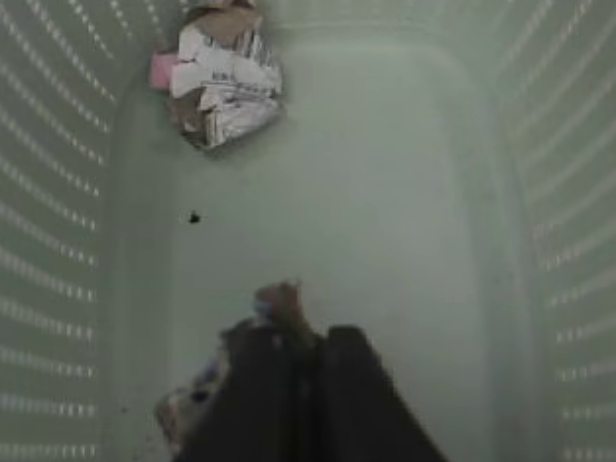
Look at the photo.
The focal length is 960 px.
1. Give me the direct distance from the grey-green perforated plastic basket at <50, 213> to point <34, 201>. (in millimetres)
11
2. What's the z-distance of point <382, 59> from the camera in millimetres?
310
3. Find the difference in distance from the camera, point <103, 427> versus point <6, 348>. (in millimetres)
48
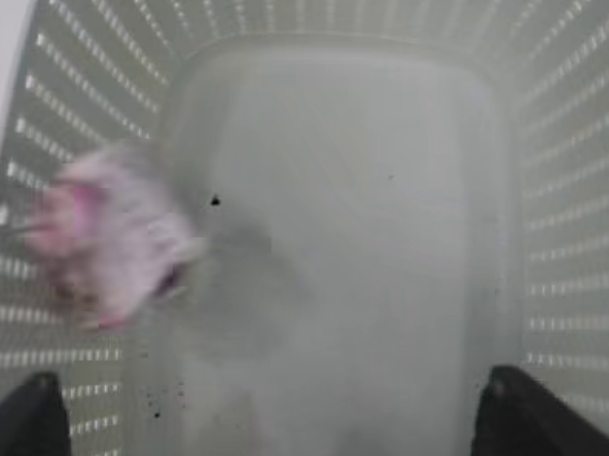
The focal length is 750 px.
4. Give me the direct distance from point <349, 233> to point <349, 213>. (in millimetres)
7
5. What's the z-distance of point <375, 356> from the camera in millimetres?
252
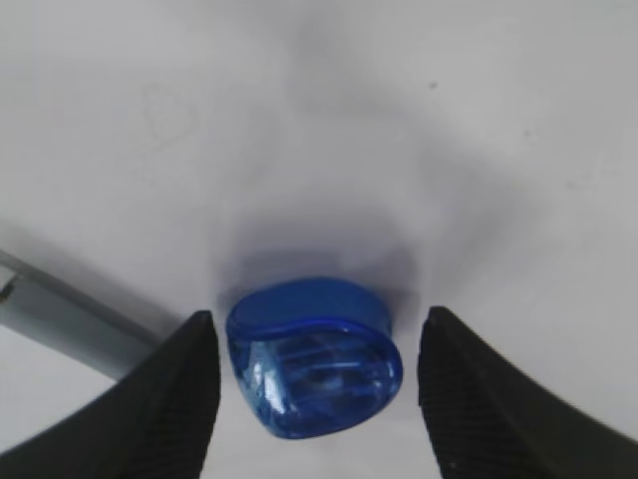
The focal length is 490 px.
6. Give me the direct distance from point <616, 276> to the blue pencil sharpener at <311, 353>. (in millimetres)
80
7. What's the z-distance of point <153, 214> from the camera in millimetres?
114
